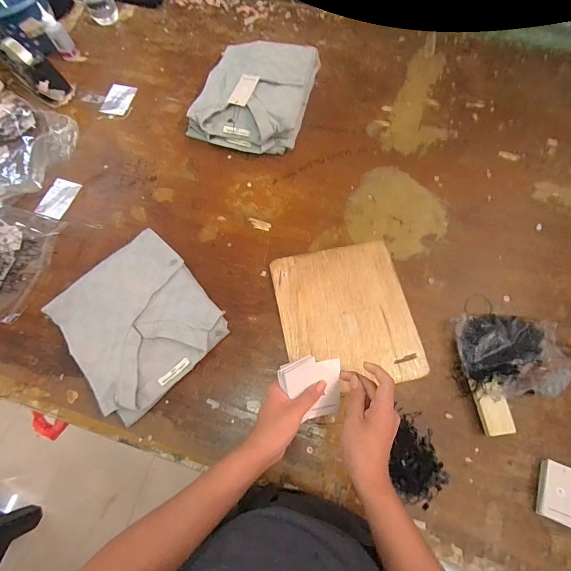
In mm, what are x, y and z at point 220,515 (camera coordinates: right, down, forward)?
(-73, 260, 366)

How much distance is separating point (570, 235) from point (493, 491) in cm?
52.5

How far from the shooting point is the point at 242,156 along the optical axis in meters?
0.779

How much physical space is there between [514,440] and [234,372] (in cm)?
50.0

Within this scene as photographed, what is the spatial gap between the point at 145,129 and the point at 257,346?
0.628m

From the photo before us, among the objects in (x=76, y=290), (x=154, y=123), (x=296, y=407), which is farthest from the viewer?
(x=154, y=123)

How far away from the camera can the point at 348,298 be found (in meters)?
0.649

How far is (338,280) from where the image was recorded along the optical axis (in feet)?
2.172

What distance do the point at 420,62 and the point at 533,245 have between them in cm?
54.7

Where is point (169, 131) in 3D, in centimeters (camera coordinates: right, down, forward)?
(-29.5, -39.1, 82.3)

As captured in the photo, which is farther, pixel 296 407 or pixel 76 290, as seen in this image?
pixel 76 290

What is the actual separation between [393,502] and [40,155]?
95.2 centimetres

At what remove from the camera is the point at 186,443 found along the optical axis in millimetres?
570

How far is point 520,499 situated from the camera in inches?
20.54

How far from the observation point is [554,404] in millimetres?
568

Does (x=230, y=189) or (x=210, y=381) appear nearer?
(x=210, y=381)

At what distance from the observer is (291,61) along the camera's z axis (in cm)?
75.2

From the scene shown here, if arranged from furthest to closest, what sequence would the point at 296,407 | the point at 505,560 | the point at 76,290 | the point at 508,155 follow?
1. the point at 508,155
2. the point at 76,290
3. the point at 505,560
4. the point at 296,407

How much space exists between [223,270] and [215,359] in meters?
0.184

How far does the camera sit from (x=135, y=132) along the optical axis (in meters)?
0.827

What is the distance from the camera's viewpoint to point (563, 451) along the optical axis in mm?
539

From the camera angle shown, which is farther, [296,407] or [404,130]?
[404,130]

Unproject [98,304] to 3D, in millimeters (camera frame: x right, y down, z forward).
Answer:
(-361, 36, 628)
